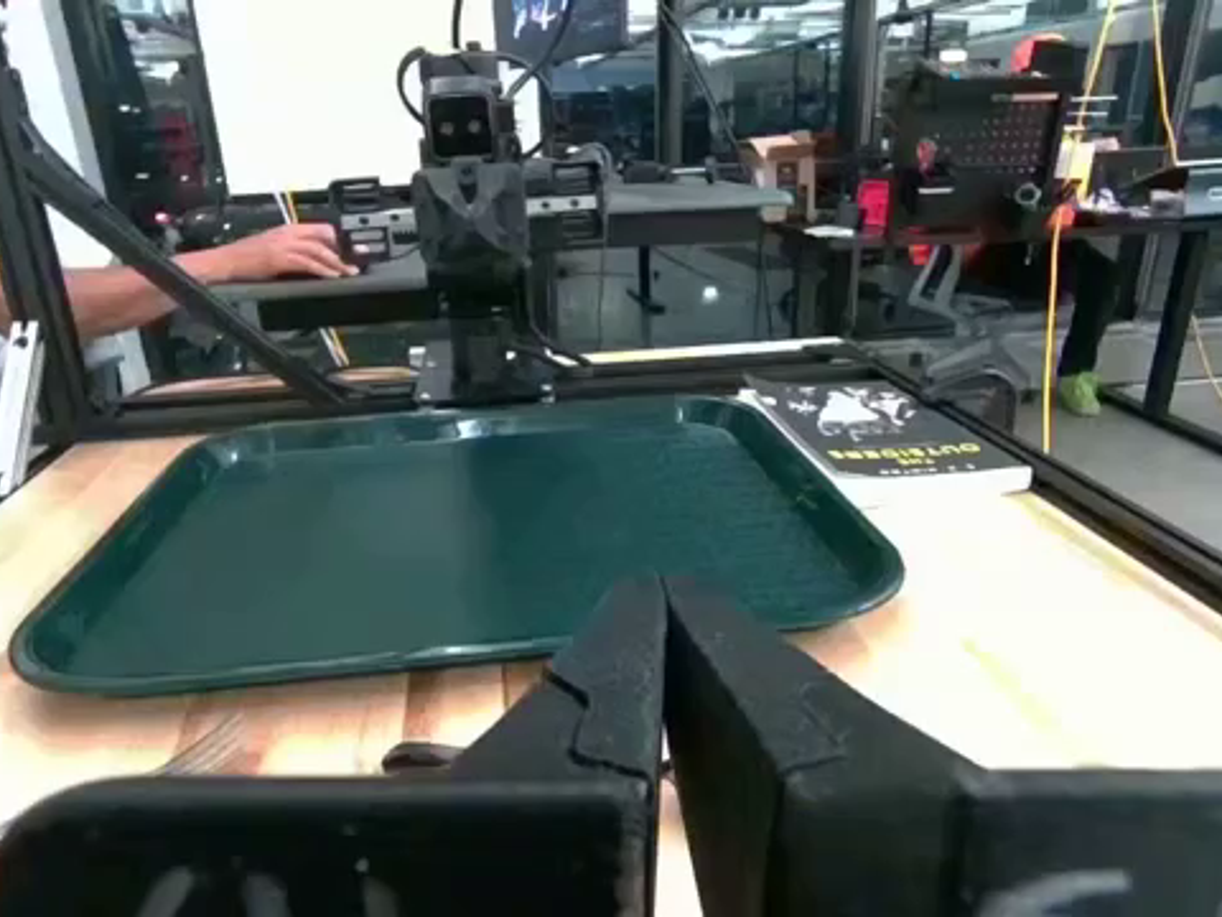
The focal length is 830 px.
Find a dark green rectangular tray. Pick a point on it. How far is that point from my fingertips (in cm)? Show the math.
Where the fingertips would meet: pixel (665, 602), depth ≈ 10.9 cm
Dark green rectangular tray: pixel (360, 546), depth ≈ 51.8 cm
Ahead = object depth − fingertip depth = 51.8 − 10.9 = 40.9 cm
Right of the fingertips ≈ -15.0 cm
Down from the fingertips ≈ 3.5 cm
Distance = √(ahead² + right² + down²) = √(40.9² + (-15.0)² + 3.5²) = 43.7 cm
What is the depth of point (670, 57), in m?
2.68
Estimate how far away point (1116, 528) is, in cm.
49.5
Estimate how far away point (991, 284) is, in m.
3.09
